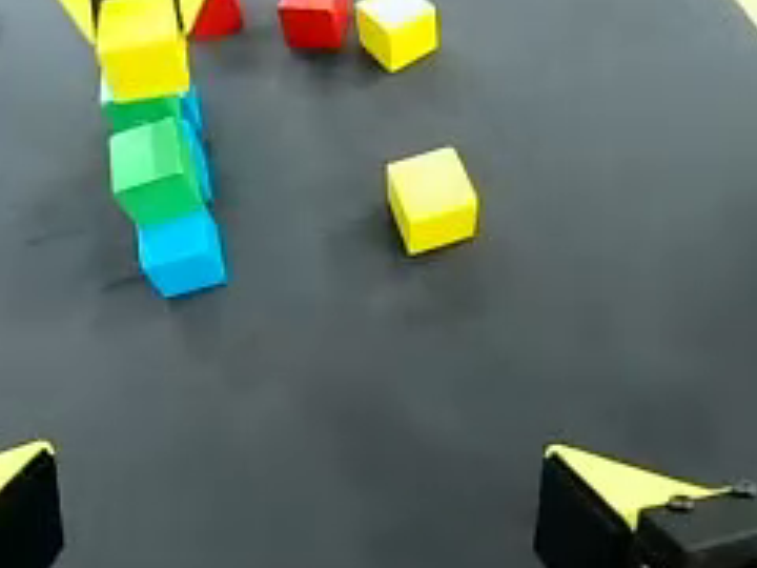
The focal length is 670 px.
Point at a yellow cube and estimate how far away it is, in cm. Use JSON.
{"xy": [430, 190], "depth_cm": 26.8}
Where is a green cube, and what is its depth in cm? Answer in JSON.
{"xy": [156, 184], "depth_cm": 26.0}
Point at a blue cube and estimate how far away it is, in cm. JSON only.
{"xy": [178, 247], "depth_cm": 27.4}
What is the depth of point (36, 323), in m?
0.301
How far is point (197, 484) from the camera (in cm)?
25.2
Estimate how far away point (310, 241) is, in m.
0.300
